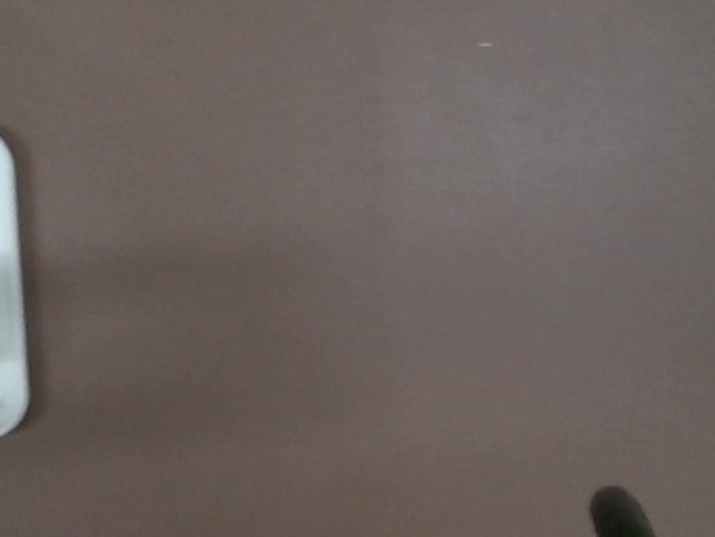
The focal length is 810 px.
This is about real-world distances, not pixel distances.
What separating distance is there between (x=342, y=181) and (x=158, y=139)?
0.421ft

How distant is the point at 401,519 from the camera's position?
577mm

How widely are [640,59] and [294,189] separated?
0.246m

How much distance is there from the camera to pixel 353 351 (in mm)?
565

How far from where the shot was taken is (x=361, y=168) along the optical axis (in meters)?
0.554

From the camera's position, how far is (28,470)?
22.32 inches

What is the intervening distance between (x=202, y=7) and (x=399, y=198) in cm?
18.3

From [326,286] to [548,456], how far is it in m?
0.198

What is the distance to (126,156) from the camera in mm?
549

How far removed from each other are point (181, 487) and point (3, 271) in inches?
7.76

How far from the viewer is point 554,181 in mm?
559

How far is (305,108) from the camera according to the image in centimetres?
55.0

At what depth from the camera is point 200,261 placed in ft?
1.827

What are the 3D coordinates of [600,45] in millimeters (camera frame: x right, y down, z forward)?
(160, -148, 552)

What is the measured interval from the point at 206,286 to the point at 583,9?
313mm

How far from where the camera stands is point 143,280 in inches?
21.94

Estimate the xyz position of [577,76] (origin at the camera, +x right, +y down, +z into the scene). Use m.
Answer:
(0.146, -0.127, 0.553)

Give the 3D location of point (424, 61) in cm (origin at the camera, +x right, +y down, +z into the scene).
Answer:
(4.4, -13.7, 54.9)
